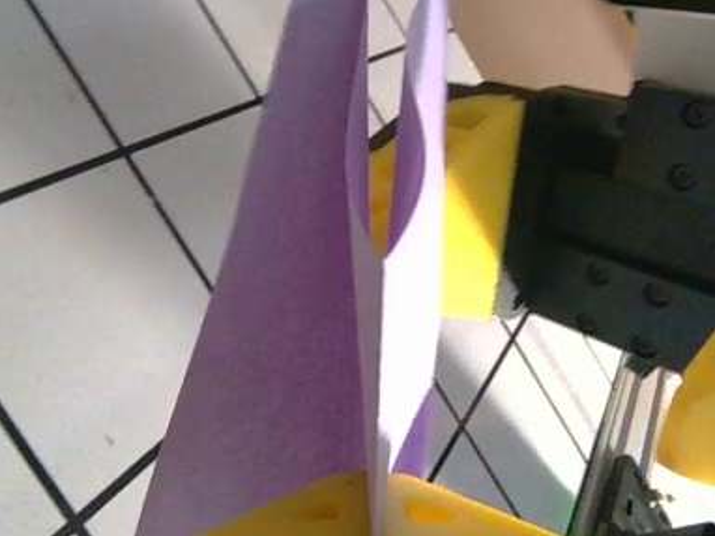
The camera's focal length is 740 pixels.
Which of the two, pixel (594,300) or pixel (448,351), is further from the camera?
Pixel (448,351).
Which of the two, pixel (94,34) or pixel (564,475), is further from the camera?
Pixel (564,475).
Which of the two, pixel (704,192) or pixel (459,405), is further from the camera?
Pixel (459,405).
